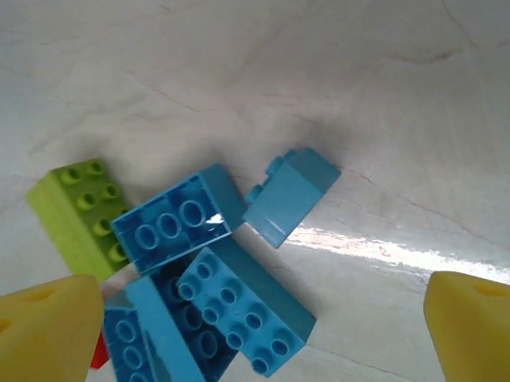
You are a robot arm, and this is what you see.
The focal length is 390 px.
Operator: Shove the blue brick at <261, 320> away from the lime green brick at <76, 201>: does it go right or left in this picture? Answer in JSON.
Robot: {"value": "right"}
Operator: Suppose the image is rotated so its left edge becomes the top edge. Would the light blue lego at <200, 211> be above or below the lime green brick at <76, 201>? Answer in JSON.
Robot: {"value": "below"}
